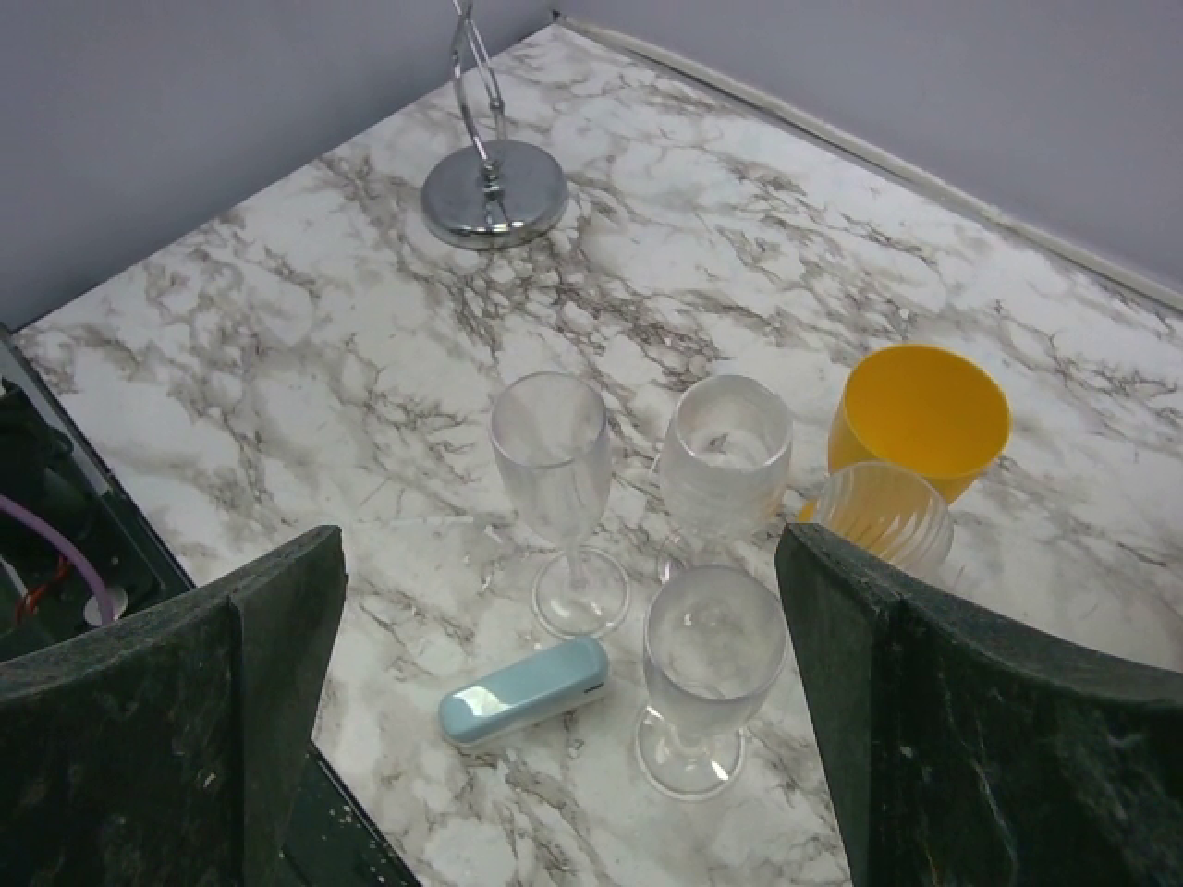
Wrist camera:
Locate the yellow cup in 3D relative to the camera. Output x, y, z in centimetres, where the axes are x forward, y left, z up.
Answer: 40.2, -18.1, 2.0
